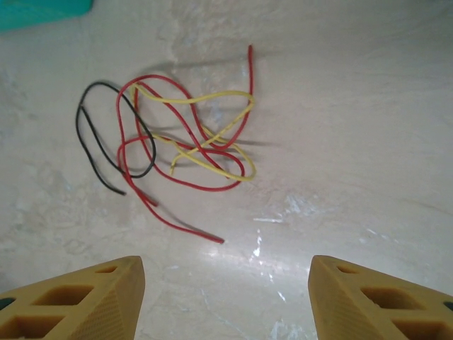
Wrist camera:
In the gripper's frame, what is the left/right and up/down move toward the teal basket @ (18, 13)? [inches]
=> Shift 8.0 in left and 3.4 in up.
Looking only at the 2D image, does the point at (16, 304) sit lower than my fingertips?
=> Yes.
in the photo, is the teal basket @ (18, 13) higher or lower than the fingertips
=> In the photo, the teal basket @ (18, 13) appears higher than the fingertips.
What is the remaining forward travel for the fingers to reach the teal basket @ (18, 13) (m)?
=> About 0.235 m, forward only.
